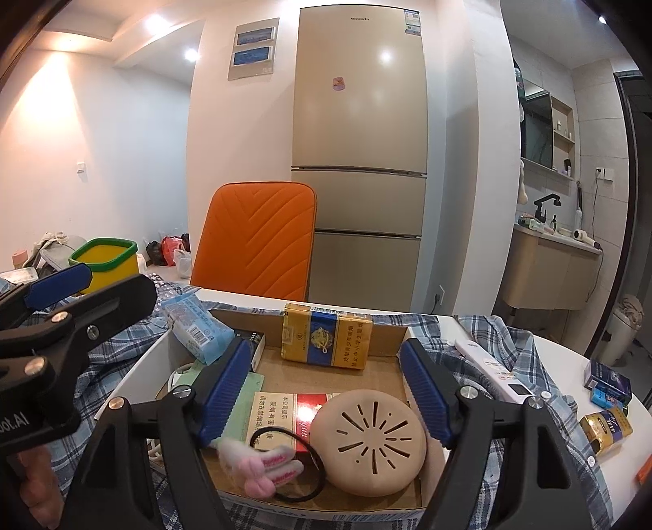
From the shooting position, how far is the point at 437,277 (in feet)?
4.497

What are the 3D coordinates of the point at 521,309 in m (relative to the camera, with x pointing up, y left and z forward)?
(-0.252, -1.417, 1.398)

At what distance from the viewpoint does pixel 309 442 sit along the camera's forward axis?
0.129 metres

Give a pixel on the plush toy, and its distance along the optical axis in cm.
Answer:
[265, 469], 10.9 cm

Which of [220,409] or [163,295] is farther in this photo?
[163,295]

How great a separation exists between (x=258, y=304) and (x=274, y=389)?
0.176m

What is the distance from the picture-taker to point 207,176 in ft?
4.737

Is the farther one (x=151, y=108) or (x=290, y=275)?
(x=151, y=108)

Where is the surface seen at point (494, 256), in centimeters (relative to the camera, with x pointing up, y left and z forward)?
(8.4, -77.7, 96.3)

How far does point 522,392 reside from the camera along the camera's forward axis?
0.503 feet

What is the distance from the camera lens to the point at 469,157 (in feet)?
3.000

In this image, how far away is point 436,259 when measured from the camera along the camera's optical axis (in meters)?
1.396

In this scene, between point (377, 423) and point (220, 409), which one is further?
point (377, 423)

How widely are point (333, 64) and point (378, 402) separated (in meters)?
1.058

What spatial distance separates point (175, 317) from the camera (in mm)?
205

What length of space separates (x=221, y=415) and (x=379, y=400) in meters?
0.123

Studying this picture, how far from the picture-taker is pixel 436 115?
115.3 cm

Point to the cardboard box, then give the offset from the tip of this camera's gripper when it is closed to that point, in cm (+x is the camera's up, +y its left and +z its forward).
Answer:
(135, 379), offset (-5.1, 16.1, 2.1)

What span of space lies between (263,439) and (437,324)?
27.4 centimetres
